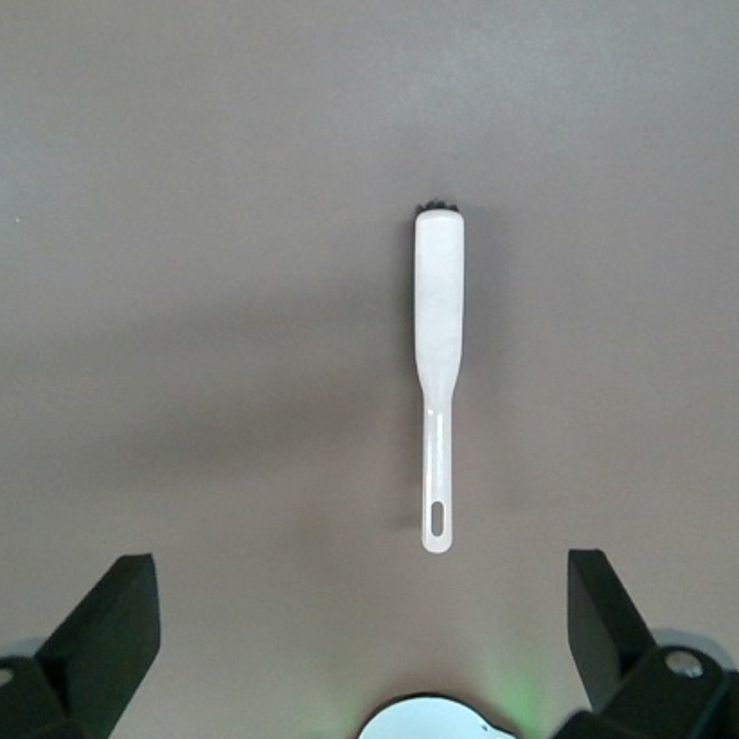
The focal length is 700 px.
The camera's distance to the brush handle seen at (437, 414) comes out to 58.2 centimetres.
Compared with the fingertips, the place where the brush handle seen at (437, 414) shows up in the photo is higher.
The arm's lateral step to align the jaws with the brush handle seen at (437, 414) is 3.9 centimetres right.
